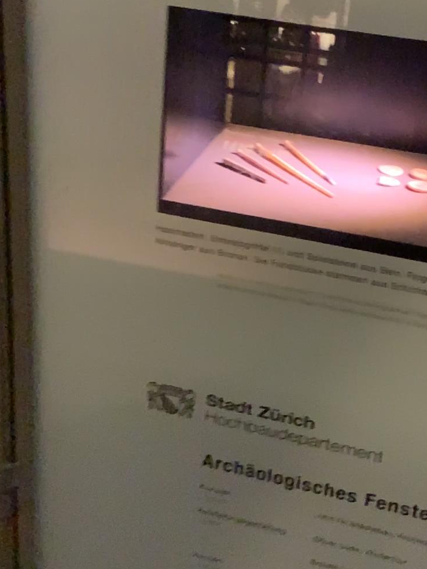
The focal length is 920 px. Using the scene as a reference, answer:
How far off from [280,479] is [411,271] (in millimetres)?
218

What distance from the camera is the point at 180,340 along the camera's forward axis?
73 centimetres

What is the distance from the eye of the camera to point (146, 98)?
63 centimetres

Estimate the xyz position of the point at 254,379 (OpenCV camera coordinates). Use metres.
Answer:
(0.03, 0.07, 0.73)

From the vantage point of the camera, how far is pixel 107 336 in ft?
2.45

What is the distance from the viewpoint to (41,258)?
0.72 meters

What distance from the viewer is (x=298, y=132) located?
2.85ft

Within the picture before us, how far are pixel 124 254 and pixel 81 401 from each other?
0.15 meters

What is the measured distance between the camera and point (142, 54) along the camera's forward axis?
62cm

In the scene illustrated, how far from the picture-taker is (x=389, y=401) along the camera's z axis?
701mm

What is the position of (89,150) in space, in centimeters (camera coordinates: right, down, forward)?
(-9, -10, 67)

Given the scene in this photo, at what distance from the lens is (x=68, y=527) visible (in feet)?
2.80

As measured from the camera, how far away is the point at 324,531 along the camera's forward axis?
30.6 inches

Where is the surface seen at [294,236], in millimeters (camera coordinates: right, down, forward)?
(60, -35, 682)
